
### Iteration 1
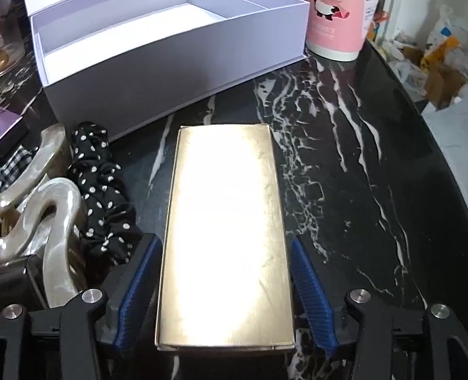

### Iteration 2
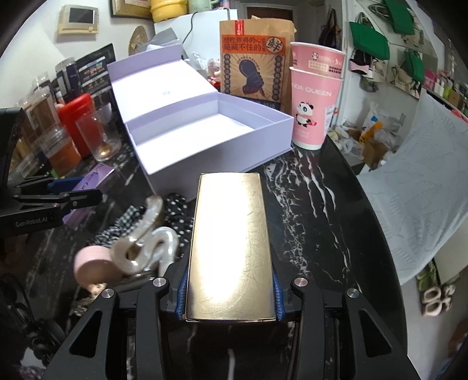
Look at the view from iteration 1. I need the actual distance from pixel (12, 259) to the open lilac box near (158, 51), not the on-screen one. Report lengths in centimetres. 13.9 centimetres.
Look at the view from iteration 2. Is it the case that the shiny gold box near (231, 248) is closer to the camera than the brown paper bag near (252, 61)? Yes.
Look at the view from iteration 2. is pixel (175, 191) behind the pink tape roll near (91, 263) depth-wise Yes.
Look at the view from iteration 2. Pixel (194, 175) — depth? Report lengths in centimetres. 19.5 centimetres.
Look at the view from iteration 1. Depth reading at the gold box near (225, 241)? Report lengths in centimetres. 9.9 centimetres.
